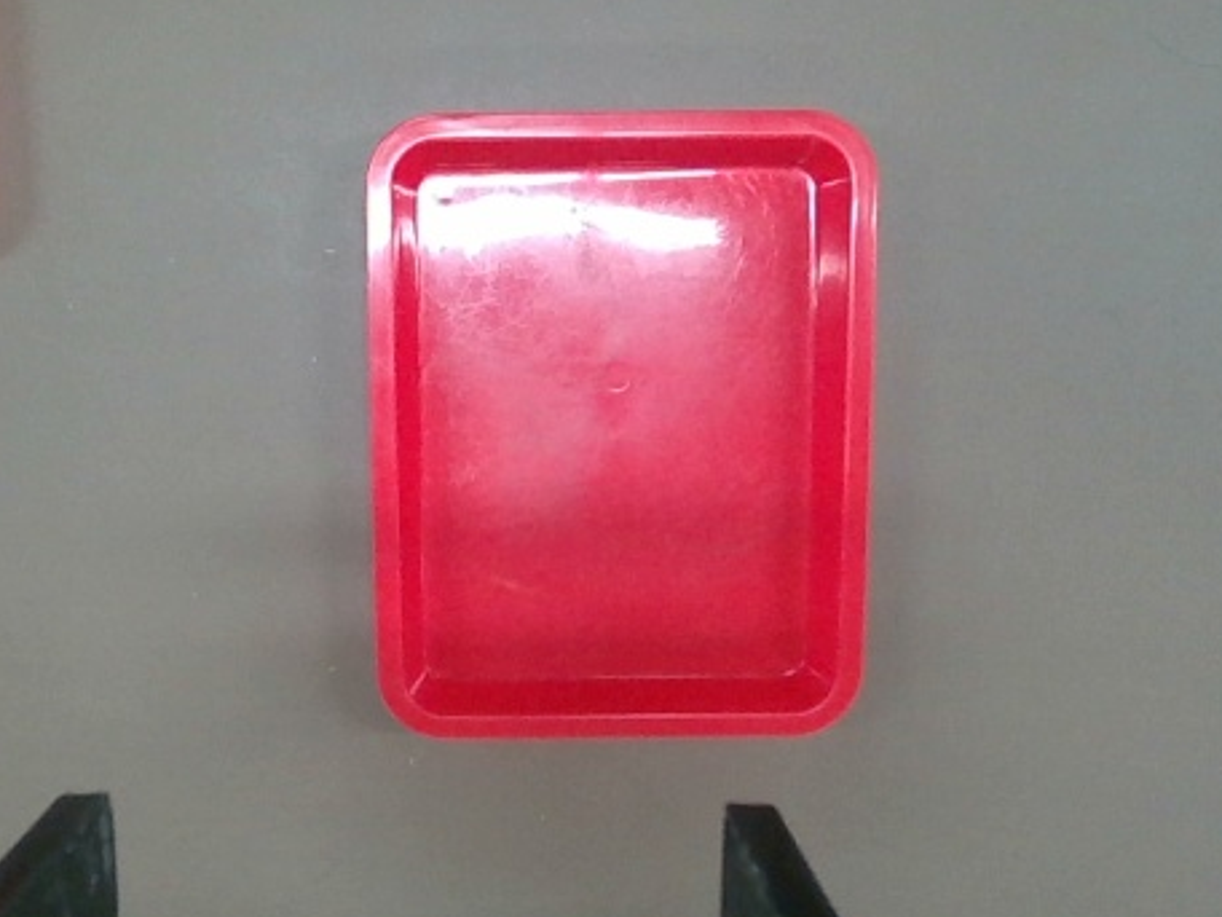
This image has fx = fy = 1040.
Q1. What's the actual width across the tray at 625,301? Tell me briefly.
A1. I'd put it at 26.3 cm.

Q2. What's the z-distance of the tray at 625,301 from the camera? Tell me briefly.
A2. Looks like 56.6 cm.

